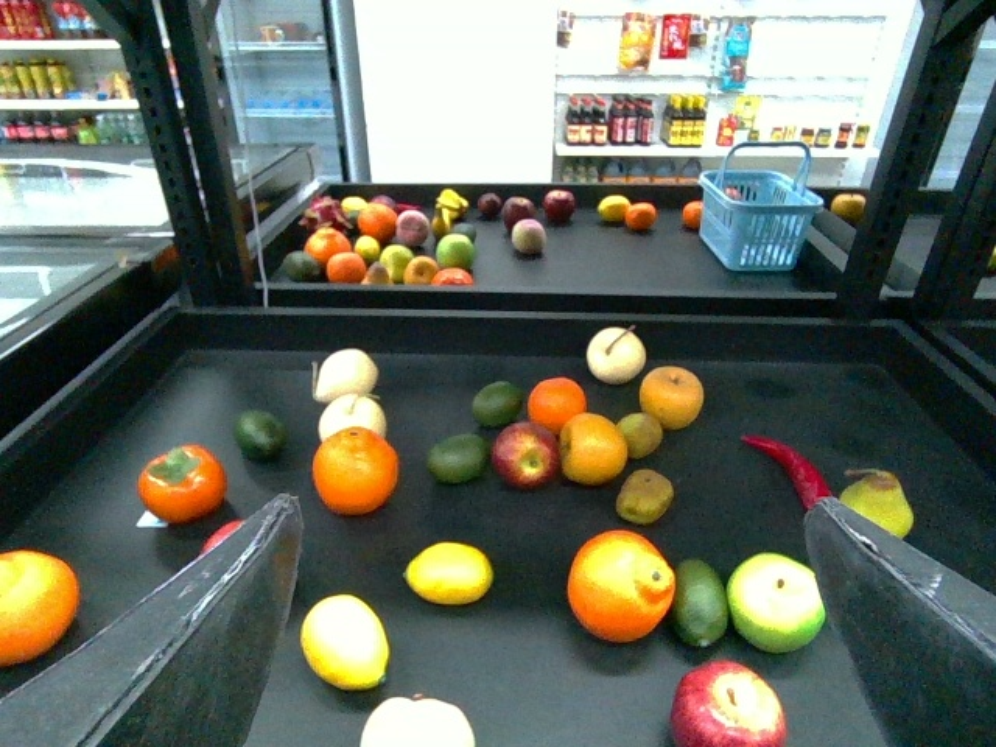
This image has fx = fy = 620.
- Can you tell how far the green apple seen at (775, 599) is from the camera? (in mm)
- 540 mm.
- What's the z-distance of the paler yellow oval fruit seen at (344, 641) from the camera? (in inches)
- 20.2 in.
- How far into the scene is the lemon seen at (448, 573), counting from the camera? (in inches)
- 23.2 in.
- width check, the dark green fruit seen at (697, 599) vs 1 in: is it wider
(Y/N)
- Y.
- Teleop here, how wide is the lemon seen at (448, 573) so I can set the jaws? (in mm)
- 59 mm.
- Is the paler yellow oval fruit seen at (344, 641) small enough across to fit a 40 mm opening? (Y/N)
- N.
